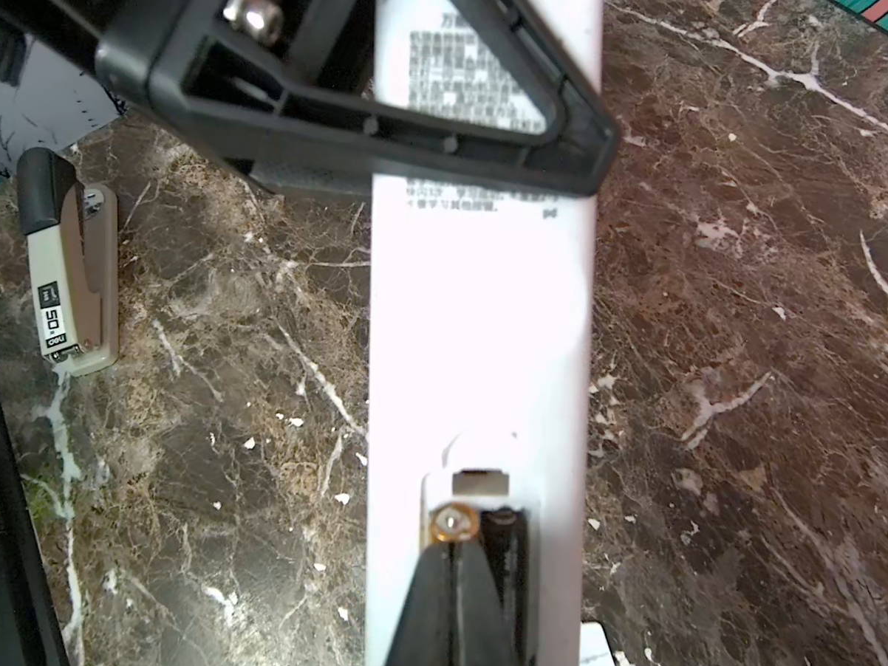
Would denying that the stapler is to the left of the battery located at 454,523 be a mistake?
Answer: yes
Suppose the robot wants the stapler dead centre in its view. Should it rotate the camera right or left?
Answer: left
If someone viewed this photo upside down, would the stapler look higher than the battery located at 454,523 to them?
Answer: no
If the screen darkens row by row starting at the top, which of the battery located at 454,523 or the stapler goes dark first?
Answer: the stapler
